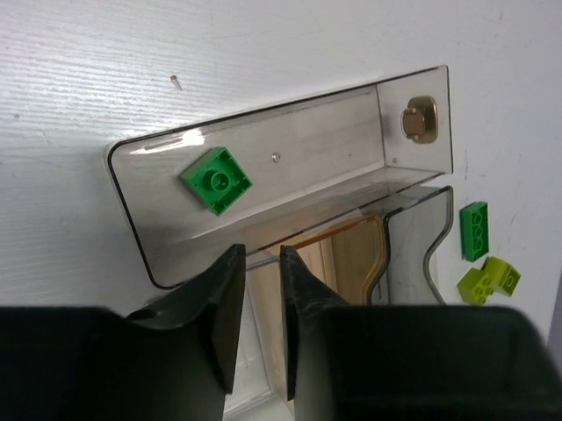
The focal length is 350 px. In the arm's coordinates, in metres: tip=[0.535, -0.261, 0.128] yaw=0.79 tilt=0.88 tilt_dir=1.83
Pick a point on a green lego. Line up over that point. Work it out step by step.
Green lego: pixel (217, 180)
Going straight down, the gripper lands at: (190, 218)
Error right in the picture ≈ 0.012 m
Error up in the picture ≈ 0.026 m
Picture right, in the arm's axes = (cos(yaw), sin(yaw)) = (cos(0.79), sin(0.79)) = (0.704, 0.710)
Picture up, in the arm's axes = (-sin(yaw), cos(yaw)) = (-0.710, 0.704)
Move = error right * picture right + error up * picture up = 0.012 * (0.704, 0.710) + 0.026 * (-0.710, 0.704) = (-0.010, 0.027) m
Target = tip + move = (0.535, -0.261) + (-0.010, 0.027) = (0.525, -0.234) m
Distance to move = sqrt((-0.010)^2 + 0.027^2) = 0.029 m
Already lined up (within 0.02 m)? 0.029 >= 0.02, so no
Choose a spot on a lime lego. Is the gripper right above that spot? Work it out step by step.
Lime lego: pixel (489, 281)
Going straight down, the gripper lands at: (190, 218)
Error right in the picture ≈ 0.338 m
Error up in the picture ≈ -0.100 m
Picture right, in the arm's axes = (cos(yaw), sin(yaw)) = (cos(0.79), sin(0.79)) = (0.704, 0.710)
Picture up, in the arm's axes = (-sin(yaw), cos(yaw)) = (-0.710, 0.704)
Move = error right * picture right + error up * picture up = 0.338 * (0.704, 0.710) + (-0.100) * (-0.710, 0.704) = (0.309, 0.170) m
Target = tip + move = (0.535, -0.261) + (0.309, 0.170) = (0.844, -0.091) m
Distance to move = sqrt(0.309^2 + 0.170^2) = 0.353 m
Lined up (within 0.02 m)? 0.353 >= 0.02, so no
